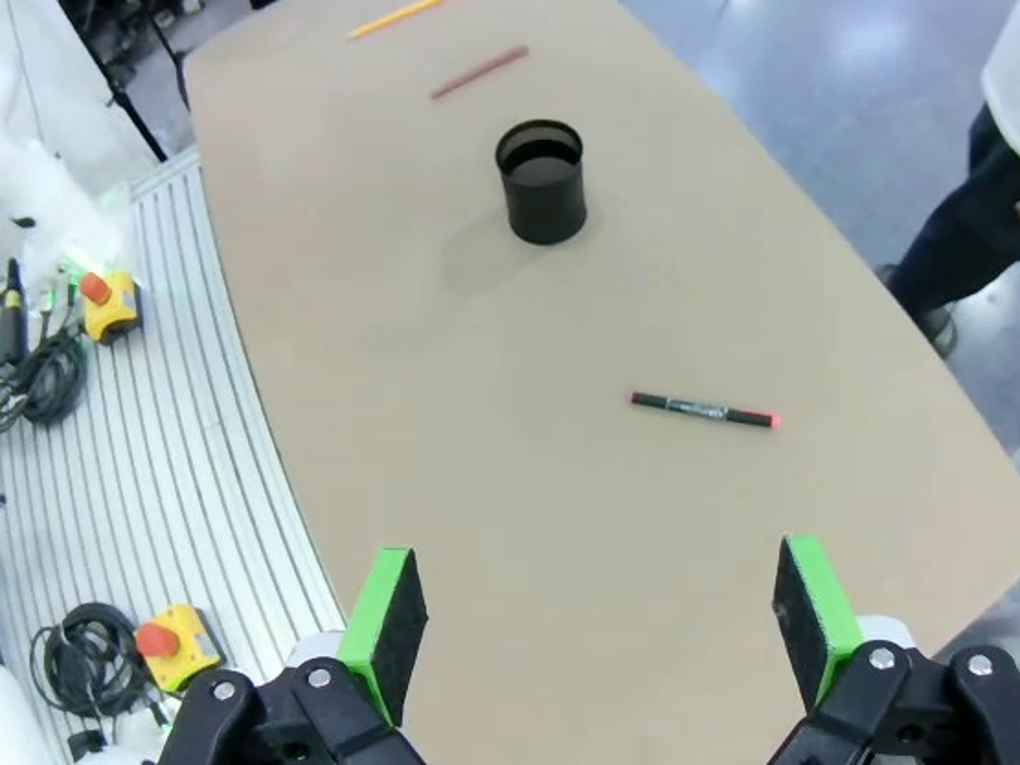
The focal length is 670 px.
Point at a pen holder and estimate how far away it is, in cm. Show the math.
Position in the image: (537, 155)
Opposite edges: (537, 120), (544, 243)
Apparent size = sqrt((544 - 537)**2 + (243 - 120)**2) = 123 px
Real size ~ 12.2 cm
Distance from the camera = focal length * real size / apparent size = 670 * 12.2 / 123 = 66.5 cm
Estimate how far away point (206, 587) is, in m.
0.668
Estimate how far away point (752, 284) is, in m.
0.641
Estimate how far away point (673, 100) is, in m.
0.745
